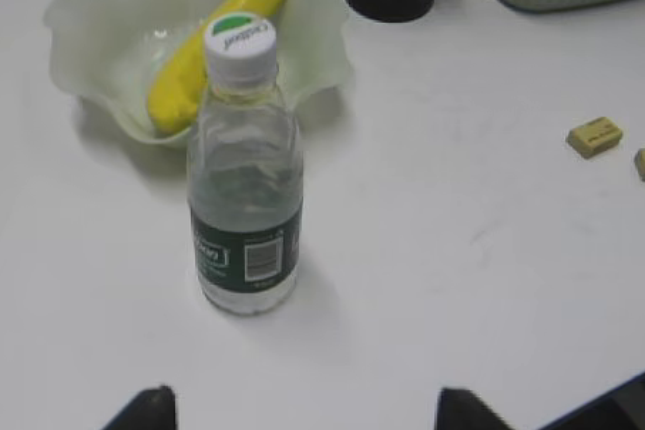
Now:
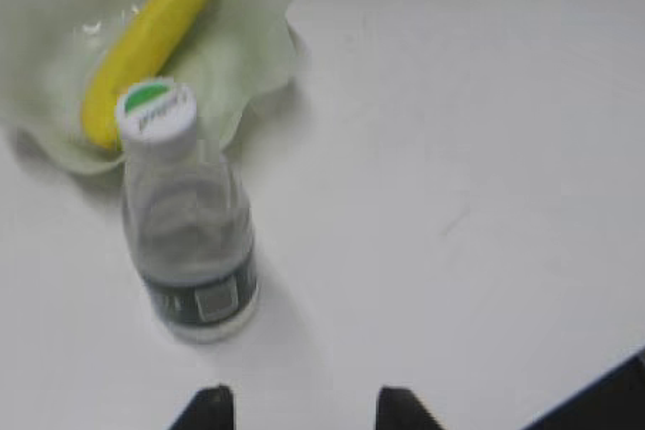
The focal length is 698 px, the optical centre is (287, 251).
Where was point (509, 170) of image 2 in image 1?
[540, 188]
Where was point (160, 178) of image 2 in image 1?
[232, 111]
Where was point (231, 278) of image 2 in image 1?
[280, 234]
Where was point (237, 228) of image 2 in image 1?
[293, 177]
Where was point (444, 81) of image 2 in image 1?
[482, 108]
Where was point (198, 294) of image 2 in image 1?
[247, 247]
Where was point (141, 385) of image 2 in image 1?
[178, 340]
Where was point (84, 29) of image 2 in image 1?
[154, 33]
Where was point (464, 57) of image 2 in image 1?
[502, 90]
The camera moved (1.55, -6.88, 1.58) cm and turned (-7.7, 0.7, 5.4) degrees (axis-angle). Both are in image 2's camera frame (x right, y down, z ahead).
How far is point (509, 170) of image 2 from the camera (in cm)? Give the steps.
Same point in image 1: (540, 188)
Lens distortion: small
Corrected for the turn = (540, 188) rotated by (7.7, -0.7, -5.4) degrees = (525, 68)
Disparity in y = 68 - 170 = -102 px
Pixels from centre = 68 - 251 = -183 px
Depth = (focal length * move down - pixels from centre * move ahead) / disparity = (698 * (-6.88) - (-183) * 1.58) / (-102) = (-4802.24 - (-289.14)) / (-102) = -4513.1 / (-102) = 44.2 cm
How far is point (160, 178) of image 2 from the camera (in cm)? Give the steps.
Same point in image 1: (232, 111)
Lens distortion: small
Corrected for the turn = (232, 111) rotated by (7.7, -0.7, -5.4) degrees = (203, 17)
Disparity in y = 17 - 178 = -161 px
Pixels from centre = 17 - 251 = -234 px
Depth = (focal length * move down - pixels from centre * move ahead) / disparity = (698 * (-6.88) - (-234) * 1.58) / (-161) = (-4802.24 - (-369.72)) / (-161) = -4432.52 / (-161) = 27.5 cm
